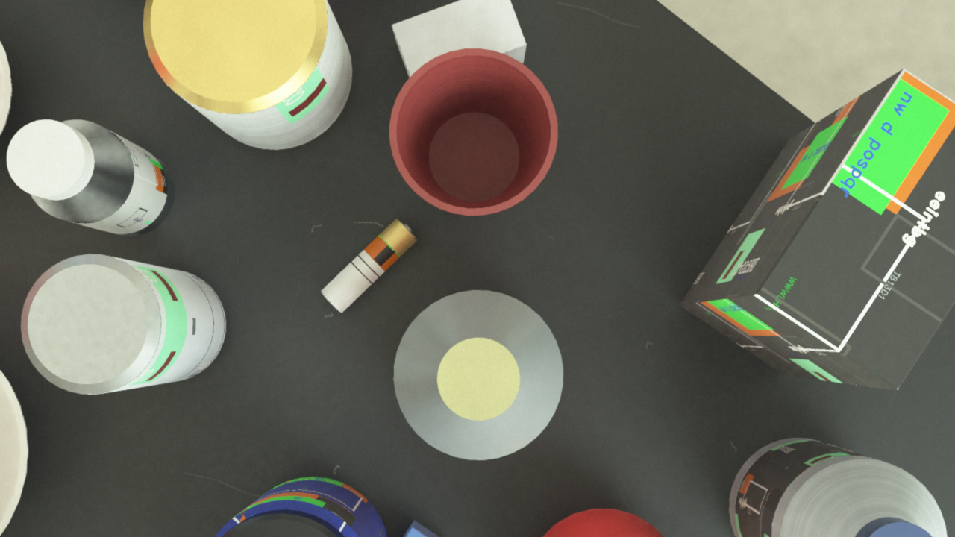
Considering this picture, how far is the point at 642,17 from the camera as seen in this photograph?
62.3 cm

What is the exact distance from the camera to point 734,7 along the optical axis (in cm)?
142.0

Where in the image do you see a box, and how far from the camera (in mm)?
(844,243), 450 mm

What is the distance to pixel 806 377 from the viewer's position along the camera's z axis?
56.9 centimetres

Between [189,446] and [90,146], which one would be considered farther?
[189,446]

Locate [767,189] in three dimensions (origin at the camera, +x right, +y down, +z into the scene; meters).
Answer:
(0.131, -0.036, 0.582)

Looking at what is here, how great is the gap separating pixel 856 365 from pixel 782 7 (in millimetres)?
1040

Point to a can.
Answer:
(254,65)

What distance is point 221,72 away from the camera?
0.51 meters

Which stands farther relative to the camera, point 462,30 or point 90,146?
point 462,30

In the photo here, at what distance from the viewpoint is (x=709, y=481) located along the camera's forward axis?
0.61 metres

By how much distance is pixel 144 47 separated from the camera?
623mm

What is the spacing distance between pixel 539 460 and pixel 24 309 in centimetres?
24.9

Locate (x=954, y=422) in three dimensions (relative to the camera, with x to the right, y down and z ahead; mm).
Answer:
(227, 73, 614)

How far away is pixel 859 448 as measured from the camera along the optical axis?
61.3 cm

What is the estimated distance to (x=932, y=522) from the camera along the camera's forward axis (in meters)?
0.50

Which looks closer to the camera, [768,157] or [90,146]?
[90,146]

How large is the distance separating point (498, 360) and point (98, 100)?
0.887ft

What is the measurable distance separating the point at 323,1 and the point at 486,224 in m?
0.15
